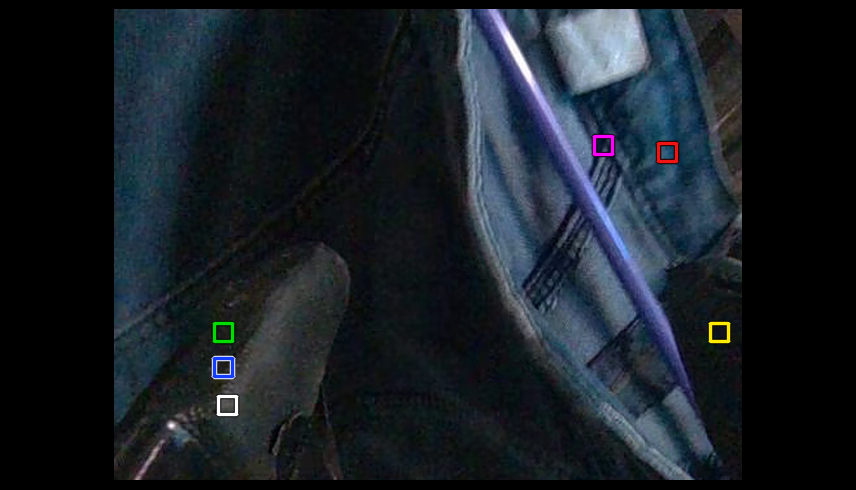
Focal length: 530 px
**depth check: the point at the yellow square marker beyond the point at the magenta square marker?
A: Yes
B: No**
B

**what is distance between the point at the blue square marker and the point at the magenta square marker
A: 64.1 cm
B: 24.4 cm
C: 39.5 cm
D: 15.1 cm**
D

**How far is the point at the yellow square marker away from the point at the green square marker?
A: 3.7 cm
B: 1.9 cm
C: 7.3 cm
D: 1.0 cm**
C

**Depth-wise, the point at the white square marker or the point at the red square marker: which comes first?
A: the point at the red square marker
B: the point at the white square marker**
B

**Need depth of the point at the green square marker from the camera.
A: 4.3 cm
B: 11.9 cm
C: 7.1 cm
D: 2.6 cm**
C

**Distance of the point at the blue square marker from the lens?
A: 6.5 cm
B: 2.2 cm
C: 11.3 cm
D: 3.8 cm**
A

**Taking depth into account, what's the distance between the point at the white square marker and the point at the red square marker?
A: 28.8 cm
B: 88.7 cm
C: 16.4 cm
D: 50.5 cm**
C

